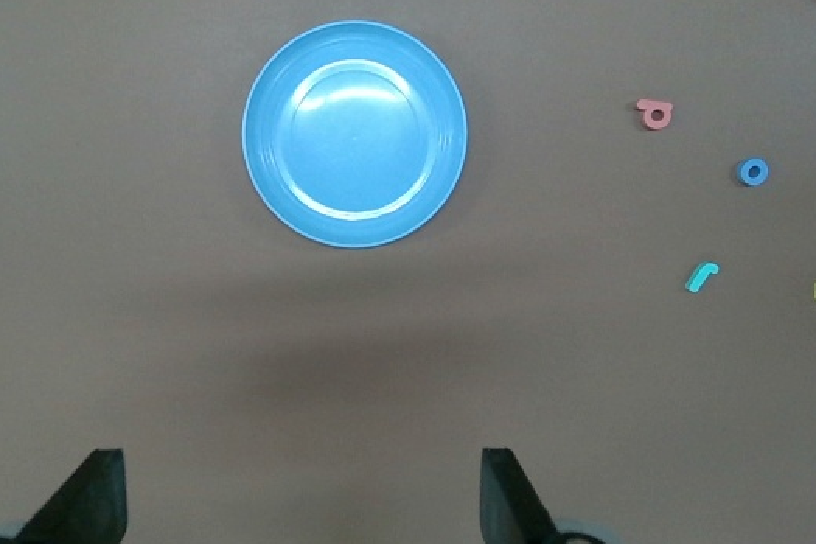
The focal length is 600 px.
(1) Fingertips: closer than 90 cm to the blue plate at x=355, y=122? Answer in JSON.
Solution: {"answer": true}
